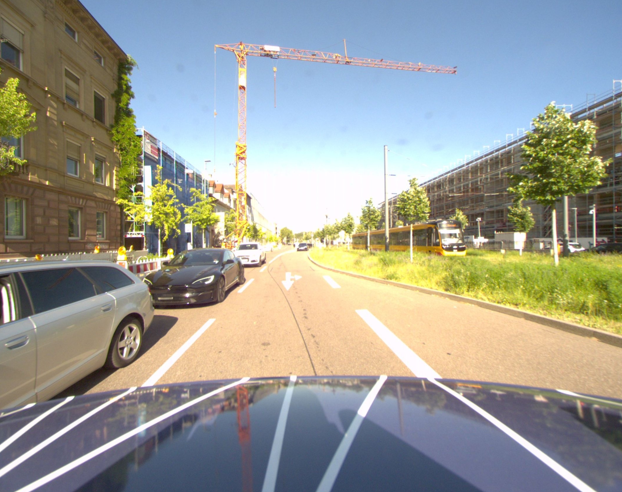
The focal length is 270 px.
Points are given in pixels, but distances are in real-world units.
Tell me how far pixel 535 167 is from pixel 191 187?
27378 millimetres

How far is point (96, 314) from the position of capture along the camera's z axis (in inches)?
117

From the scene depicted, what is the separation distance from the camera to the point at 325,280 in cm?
1122

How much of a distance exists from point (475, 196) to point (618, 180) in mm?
28161

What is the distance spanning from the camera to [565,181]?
795 cm

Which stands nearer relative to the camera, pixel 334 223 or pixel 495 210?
pixel 334 223

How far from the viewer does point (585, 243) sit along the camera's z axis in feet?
110

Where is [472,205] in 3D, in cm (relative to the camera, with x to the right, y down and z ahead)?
(3905, -986, 6788)

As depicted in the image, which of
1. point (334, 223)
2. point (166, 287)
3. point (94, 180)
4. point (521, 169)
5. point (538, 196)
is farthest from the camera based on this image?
point (334, 223)

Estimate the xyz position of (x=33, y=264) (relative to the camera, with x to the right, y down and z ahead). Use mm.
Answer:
(-10622, 731, 9515)

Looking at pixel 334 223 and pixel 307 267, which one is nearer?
pixel 307 267

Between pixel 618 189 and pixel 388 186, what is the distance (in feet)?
117

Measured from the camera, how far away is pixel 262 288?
9693mm

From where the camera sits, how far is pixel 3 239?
34.1 ft

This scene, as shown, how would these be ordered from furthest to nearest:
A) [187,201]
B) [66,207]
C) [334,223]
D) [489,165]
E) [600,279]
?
1. [489,165]
2. [334,223]
3. [187,201]
4. [66,207]
5. [600,279]

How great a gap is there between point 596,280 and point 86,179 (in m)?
22.5

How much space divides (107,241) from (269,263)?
11014 millimetres

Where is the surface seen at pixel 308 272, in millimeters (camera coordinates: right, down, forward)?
(-187, 1406, 14287)

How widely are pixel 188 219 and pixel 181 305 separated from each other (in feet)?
74.5

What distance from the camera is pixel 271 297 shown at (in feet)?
26.5

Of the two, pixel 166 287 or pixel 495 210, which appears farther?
pixel 495 210

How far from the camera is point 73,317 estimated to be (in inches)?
105

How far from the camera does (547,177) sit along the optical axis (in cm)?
840
